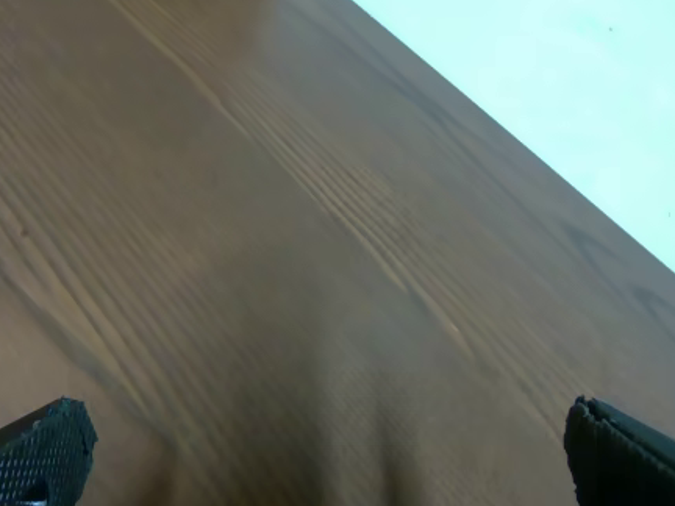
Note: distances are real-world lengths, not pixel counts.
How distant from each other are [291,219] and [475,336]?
5.79 inches

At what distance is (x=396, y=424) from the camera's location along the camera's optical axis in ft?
0.894

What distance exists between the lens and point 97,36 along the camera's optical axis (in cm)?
36.7

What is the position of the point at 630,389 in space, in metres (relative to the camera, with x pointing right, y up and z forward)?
(0.222, -0.104, 0.389)

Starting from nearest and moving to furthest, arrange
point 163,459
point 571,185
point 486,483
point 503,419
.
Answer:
point 163,459 < point 486,483 < point 503,419 < point 571,185

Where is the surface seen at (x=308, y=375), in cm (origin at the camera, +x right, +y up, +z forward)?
(-1.5, -6.4, 26.7)

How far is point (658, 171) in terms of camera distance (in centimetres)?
54.4

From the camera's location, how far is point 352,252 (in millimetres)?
344

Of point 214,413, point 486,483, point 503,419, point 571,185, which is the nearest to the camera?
point 214,413

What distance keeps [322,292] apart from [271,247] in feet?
0.139

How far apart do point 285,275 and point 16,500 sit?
22.8 cm

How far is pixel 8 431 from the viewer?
7.6 cm

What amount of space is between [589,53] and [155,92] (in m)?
0.447

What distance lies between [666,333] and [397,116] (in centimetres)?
32.1

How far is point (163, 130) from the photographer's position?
334mm

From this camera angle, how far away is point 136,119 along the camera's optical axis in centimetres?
32.9

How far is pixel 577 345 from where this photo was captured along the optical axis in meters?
0.394

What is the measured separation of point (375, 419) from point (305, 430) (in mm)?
42

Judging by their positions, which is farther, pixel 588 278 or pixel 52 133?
pixel 588 278

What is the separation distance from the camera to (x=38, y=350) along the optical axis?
0.212 meters

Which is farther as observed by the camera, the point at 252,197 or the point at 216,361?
the point at 252,197

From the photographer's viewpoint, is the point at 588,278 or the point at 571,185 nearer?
the point at 588,278

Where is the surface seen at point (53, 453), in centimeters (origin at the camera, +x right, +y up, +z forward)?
(-4.8, -3.4, 8.4)
